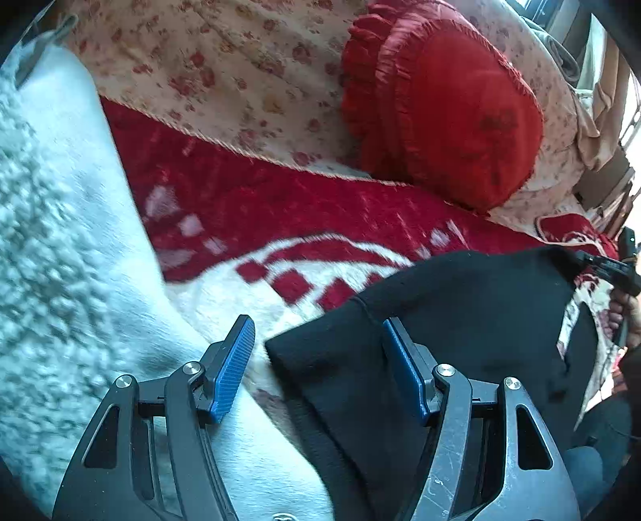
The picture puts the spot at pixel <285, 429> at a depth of 3.9 inches.
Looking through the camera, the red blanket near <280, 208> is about 7.5 inches away.
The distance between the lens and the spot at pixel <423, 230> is 8.4 inches.
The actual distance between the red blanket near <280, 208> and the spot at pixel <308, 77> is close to 8.1 inches.
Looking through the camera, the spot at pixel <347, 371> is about 4.4 inches away.
